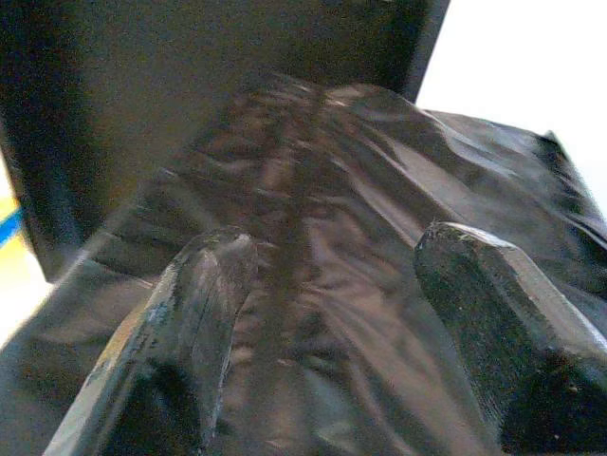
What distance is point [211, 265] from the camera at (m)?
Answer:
0.075 meters or so.
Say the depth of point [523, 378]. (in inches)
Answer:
Somewhere near 2.5 inches.
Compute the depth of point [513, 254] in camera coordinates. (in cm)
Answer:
Its depth is about 7.4 centimeters.
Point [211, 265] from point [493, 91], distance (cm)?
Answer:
I get 71.3 centimeters.
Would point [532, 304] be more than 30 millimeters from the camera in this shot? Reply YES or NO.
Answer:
YES.
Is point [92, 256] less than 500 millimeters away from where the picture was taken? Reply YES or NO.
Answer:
YES.
